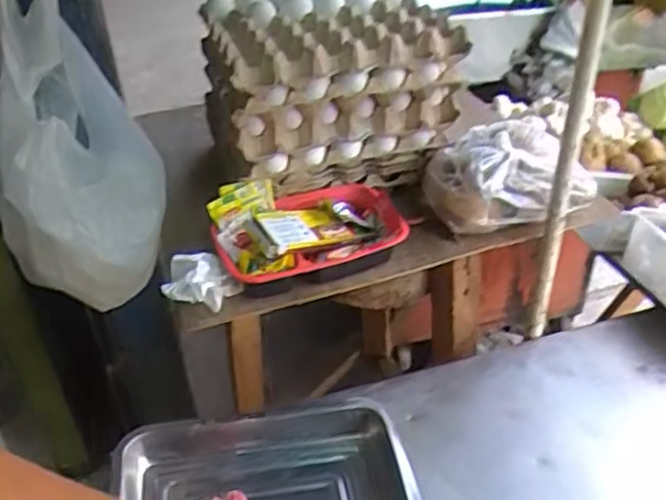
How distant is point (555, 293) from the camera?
1.693 metres

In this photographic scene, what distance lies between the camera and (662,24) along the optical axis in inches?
55.78

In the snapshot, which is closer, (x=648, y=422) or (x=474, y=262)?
(x=648, y=422)

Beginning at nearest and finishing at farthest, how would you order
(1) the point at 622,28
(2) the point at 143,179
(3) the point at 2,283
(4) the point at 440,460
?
(4) the point at 440,460, (2) the point at 143,179, (3) the point at 2,283, (1) the point at 622,28

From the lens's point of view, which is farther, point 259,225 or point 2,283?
point 2,283

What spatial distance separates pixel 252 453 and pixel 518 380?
1.112ft

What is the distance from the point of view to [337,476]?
74.7 centimetres

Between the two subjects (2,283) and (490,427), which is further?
(2,283)

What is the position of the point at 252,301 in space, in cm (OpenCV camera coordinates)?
(-9.1, 5.8, 76.7)

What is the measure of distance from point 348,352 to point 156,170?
78.6 cm

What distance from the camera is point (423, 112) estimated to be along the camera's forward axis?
0.880 metres

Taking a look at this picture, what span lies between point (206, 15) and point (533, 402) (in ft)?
2.093

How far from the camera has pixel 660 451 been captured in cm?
76.5

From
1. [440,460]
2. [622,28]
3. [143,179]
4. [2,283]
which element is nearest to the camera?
[440,460]

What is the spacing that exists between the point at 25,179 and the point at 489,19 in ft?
2.639

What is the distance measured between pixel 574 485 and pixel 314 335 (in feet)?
2.616

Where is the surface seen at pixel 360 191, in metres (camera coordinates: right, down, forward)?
(0.034, -0.074, 0.856)

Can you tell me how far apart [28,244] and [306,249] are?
0.343m

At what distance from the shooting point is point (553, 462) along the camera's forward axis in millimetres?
757

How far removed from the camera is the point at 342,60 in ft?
2.580

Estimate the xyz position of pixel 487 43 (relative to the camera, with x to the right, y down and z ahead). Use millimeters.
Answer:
(278, -372, 1223)

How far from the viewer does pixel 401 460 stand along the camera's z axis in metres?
0.729

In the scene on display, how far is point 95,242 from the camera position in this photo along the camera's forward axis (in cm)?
82.0
